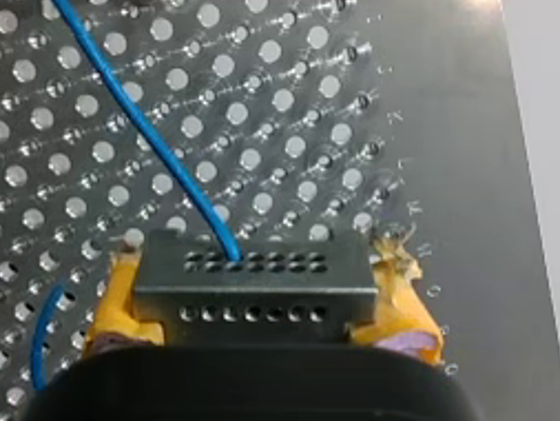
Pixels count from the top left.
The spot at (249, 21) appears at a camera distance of 27cm.
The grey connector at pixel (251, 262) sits 13cm from the camera.
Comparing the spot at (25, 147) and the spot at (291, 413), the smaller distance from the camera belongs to the spot at (291, 413).
